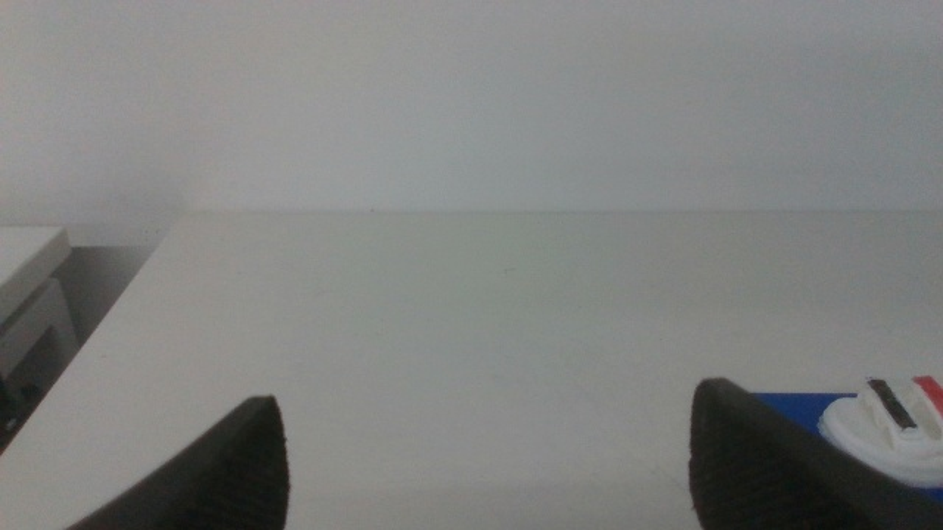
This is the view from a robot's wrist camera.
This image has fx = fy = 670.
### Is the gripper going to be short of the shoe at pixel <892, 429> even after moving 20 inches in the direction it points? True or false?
False

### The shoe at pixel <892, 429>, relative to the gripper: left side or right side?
Right

